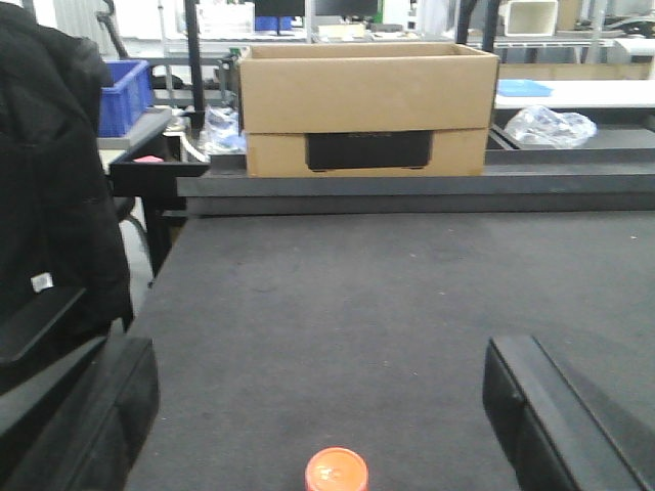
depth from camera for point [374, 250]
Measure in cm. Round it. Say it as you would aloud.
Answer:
eighty-four centimetres
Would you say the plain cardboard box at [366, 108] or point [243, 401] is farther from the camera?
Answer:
the plain cardboard box at [366, 108]
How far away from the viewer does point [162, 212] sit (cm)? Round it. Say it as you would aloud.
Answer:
one hundred thirty-seven centimetres
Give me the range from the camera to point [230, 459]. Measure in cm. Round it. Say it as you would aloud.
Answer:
forty-eight centimetres
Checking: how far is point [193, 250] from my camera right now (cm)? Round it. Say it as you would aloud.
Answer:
eighty-four centimetres
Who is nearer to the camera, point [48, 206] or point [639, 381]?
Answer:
point [639, 381]
